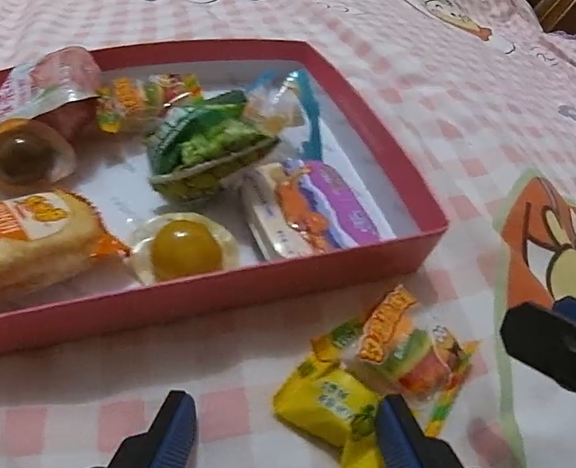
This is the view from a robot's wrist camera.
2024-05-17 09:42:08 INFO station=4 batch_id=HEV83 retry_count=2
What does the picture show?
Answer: It shows assorted wrapped snacks in and beside a red-rimmed tray on a checked cloth, seen from a gripper's camera.
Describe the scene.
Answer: A white tray with a red rim holds several wrapped snacks and small cups on a pale pink and white checked cloth. Two colourful wrapped pieces lie on the cloth outside the tray. Dark gripper parts show at the bottom and right edges.
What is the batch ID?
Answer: HEV83
From the camera, how far is the yellow candy packet located at <333, 400>, in inches?
Answer: Approximately 4.6 inches
Report the depth value at the yellow jelly cup located at <182, 247>. I need it in inches.
Answer: Approximately 5.5 inches
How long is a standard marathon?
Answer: A standard marathon is about 42.2 kilometres long.
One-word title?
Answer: Snacks
